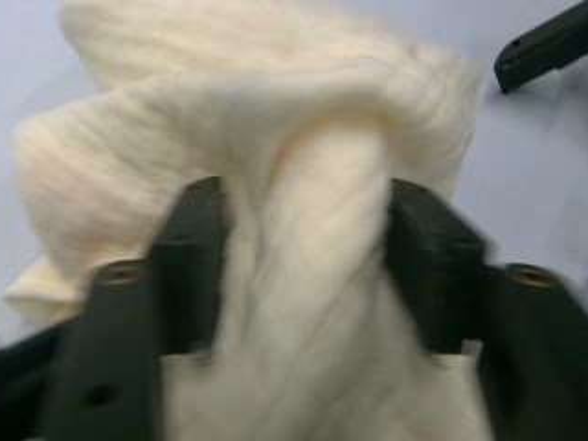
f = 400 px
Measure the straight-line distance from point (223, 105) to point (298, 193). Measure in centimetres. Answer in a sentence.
A string stretched from point (223, 105) to point (298, 193) would measure 3.0 centimetres.

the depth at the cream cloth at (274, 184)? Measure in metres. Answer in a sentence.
In this image, the depth of the cream cloth at (274, 184) is roughly 0.100 metres.

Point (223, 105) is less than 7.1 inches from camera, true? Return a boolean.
true

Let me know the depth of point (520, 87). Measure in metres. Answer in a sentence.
In camera coordinates, point (520, 87) has a depth of 0.192 metres.

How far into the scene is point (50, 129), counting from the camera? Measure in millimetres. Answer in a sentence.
The distance from the camera to point (50, 129) is 115 millimetres.

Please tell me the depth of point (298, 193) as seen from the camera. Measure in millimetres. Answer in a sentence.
The depth of point (298, 193) is 96 millimetres.

